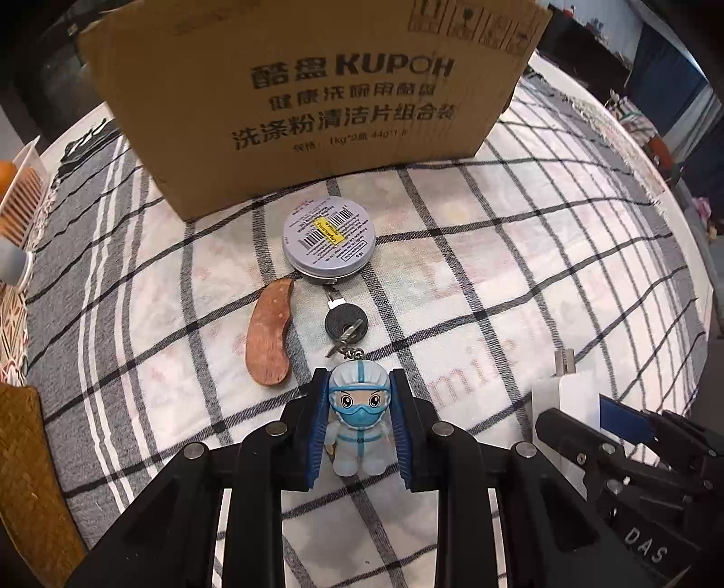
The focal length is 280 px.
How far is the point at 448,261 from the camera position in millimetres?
162

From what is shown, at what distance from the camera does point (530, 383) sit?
0.14 meters

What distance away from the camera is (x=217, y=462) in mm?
66

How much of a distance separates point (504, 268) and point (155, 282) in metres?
0.23

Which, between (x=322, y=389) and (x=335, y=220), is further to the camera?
(x=335, y=220)

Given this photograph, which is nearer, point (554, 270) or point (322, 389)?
point (322, 389)

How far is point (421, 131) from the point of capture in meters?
0.15

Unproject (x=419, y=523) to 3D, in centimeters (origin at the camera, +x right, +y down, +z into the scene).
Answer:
(3.2, 11.6, 11.4)

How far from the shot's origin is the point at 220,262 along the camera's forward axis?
150 mm

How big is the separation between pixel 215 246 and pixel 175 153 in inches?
2.57

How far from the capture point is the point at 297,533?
0.11 m

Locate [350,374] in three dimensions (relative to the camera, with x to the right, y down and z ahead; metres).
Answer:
(-0.003, 0.027, 0.108)

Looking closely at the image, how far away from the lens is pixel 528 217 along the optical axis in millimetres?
182

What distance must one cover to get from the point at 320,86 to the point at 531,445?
16.6 centimetres

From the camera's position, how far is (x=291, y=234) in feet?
0.45

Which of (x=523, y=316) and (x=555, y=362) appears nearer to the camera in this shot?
(x=555, y=362)

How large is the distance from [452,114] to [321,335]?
0.523 feet
